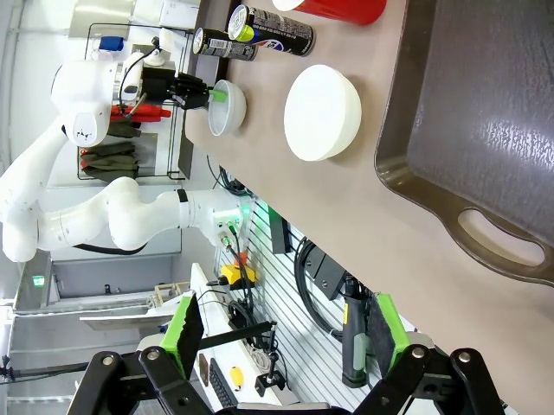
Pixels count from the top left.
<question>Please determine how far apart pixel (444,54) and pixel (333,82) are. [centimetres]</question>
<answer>Around 12.0 centimetres.</answer>
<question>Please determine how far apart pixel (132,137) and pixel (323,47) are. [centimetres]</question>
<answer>Around 358.5 centimetres.</answer>
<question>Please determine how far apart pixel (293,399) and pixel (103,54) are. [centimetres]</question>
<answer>Around 418.5 centimetres.</answer>
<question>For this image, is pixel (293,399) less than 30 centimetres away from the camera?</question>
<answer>Nope.</answer>
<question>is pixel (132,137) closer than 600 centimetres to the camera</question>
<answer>Yep.</answer>
